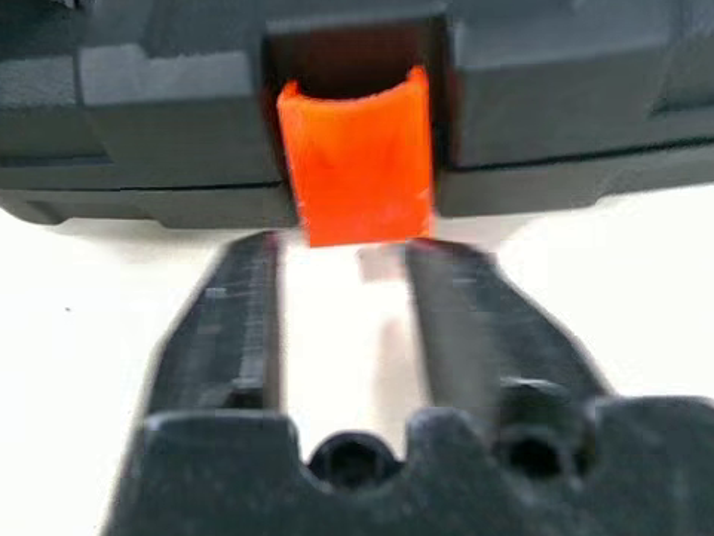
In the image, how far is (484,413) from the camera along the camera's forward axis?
7.0cm

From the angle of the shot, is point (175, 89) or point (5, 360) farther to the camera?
point (5, 360)

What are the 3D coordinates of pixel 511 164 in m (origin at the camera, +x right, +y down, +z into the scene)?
(0.034, -0.023, 0.134)

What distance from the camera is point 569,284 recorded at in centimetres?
14.4

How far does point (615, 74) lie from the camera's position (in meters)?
0.116

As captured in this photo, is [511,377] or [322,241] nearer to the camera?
[511,377]

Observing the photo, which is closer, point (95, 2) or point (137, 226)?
point (95, 2)

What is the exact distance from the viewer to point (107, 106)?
0.114 meters

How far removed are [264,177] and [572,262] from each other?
0.077 m

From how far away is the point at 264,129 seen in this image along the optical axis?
0.119 m

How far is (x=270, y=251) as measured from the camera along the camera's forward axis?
0.327 ft

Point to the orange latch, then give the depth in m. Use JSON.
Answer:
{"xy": [355, 155], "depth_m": 0.117}

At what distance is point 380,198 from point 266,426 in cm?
7.3

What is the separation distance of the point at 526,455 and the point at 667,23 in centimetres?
8.9

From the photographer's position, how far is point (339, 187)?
12.2 cm

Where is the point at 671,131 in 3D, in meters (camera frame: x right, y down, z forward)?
(0.066, -0.029, 0.129)

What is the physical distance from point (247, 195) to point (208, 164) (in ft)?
0.043

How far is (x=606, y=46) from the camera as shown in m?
0.111
